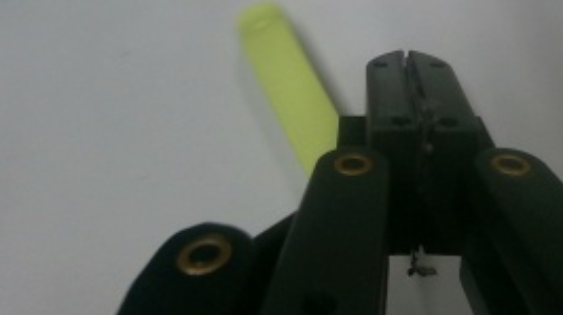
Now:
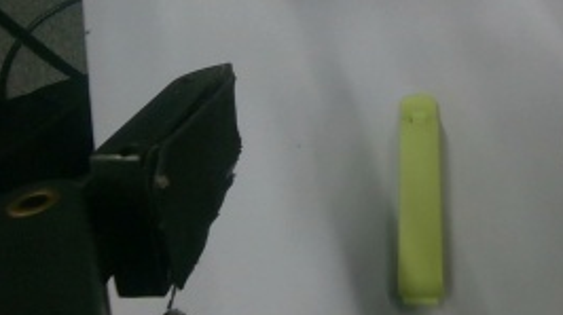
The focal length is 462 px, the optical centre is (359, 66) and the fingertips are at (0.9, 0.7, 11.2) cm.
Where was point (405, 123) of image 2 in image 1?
[248, 33]
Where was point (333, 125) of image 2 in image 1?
[169, 35]
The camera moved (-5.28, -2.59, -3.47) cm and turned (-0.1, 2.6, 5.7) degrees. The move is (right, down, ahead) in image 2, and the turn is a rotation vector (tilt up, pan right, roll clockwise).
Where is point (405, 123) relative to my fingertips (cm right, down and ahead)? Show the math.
In image 1: (248, 33)
Lens distortion: small
Corrected for the turn = (248, 33) rotated by (0.1, -2.6, -5.7) degrees = (223, 44)
Disparity in x = 223 - 405 = -182 px
Pixels from centre = 223 - 359 = -136 px
Depth = (focal length * move right - pixels from centre * move ahead) / disparity = (462 * (-5.28) - (-136) * (-3.47)) / (-182) = (-2439.36 - 471.92) / (-182) = -2911.28 / (-182) = 16.0 cm
Right of the camera = (x - centre x) * depth / focal length = (405 - 359) * 16.0 / 462 = 1.6 cm
Down from the camera = (y - centre y) * depth / focal length = (123 - 66) * 16.0 / 462 = 2.0 cm
Offset = (right, down, depth) - fingertips = (1.6, 2.0, 16.0) - (0.9, 0.7, 11.2) = (0.7, 1.3, 4.8) cm
Between the fingers? no
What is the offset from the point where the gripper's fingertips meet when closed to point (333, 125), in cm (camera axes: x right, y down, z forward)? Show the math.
In image 1: (169, 35)
Lens distortion: small
Corrected for the turn = (169, 35) rotated by (0.1, -2.6, -5.7) degrees = (142, 54)
Disparity in x = 142 - 333 = -191 px
Pixels from centre = 142 - 359 = -217 px
Depth = (focal length * move right - pixels from centre * move ahead) / disparity = (462 * (-5.28) - (-217) * (-3.47)) / (-191) = (-2439.36 - 752.99) / (-191) = -3192.35 / (-191) = 16.7 cm
Right of the camera = (x - centre x) * depth / focal length = (333 - 359) * 16.7 / 462 = -0.9 cm
Down from the camera = (y - centre y) * depth / focal length = (125 - 66) * 16.7 / 462 = 2.1 cm
Offset = (right, down, depth) - fingertips = (-0.9, 2.1, 16.7) - (0.9, 0.7, 11.2) = (-1.8, 1.4, 5.5) cm
Between the fingers? no
